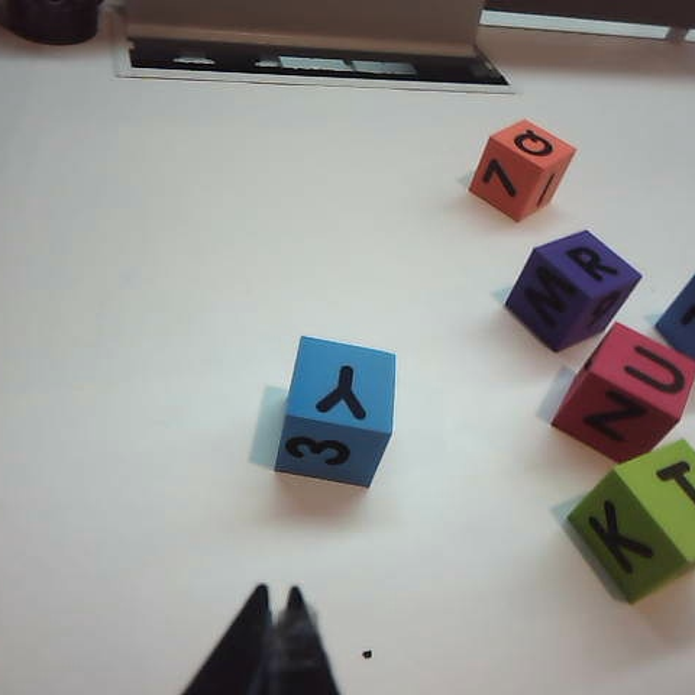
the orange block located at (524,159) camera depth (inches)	19.3
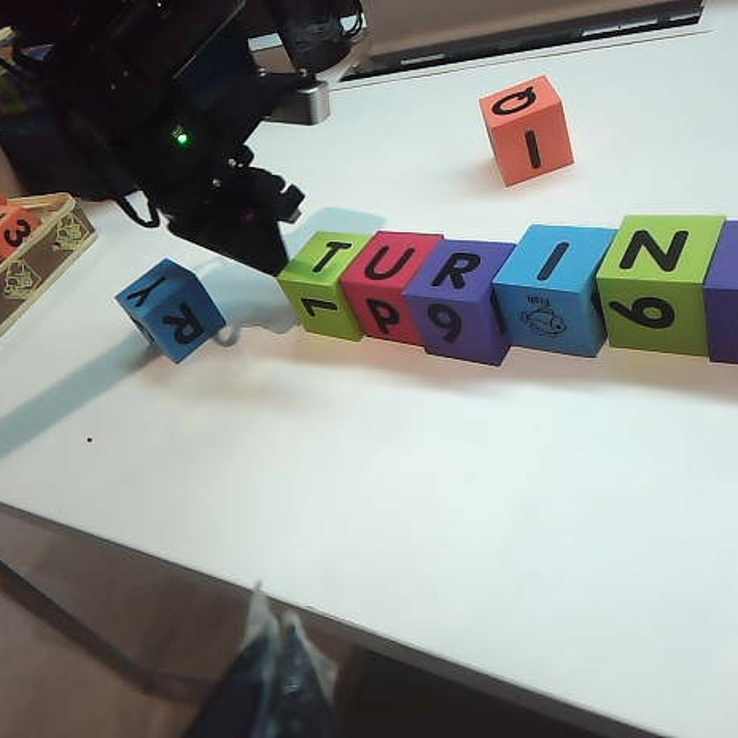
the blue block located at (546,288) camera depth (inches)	14.7
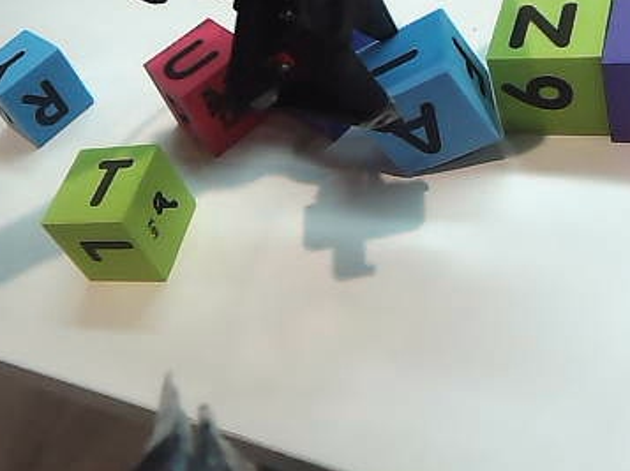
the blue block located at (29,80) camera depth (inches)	20.5
